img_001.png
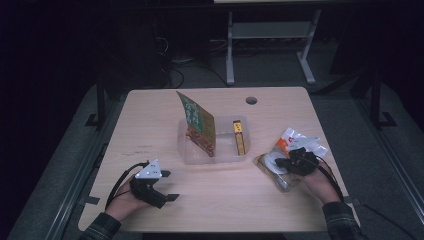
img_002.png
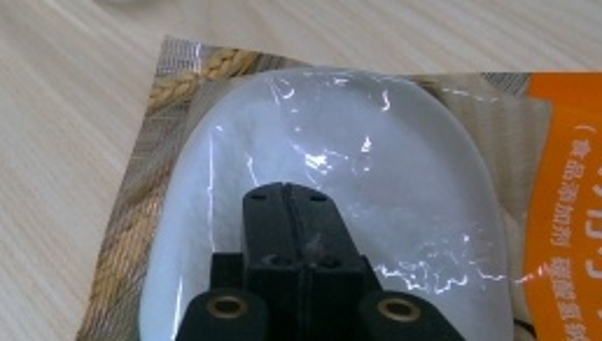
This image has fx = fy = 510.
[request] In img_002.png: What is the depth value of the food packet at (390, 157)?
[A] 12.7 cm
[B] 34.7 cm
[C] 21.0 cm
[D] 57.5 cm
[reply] A
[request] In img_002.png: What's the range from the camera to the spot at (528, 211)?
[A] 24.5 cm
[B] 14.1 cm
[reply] B
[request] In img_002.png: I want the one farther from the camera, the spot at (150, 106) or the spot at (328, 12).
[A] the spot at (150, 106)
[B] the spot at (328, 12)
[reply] B
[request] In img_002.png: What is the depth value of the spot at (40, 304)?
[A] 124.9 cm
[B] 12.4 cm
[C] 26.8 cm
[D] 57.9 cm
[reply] B
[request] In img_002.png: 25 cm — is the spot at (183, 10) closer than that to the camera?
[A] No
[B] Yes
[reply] B
